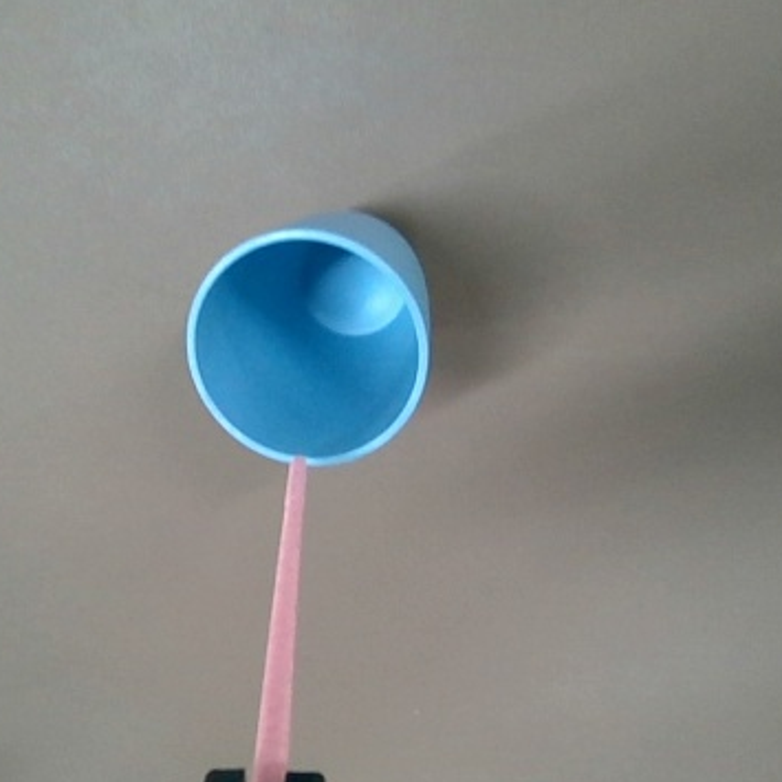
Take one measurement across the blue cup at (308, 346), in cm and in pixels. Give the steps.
Real size ≈ 7.9 cm
Edge pixels: (308, 219), (308, 459)
Apparent size = 459 - 219 = 240 px
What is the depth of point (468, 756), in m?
0.48
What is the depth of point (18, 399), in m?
0.42
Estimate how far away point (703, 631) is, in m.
0.41
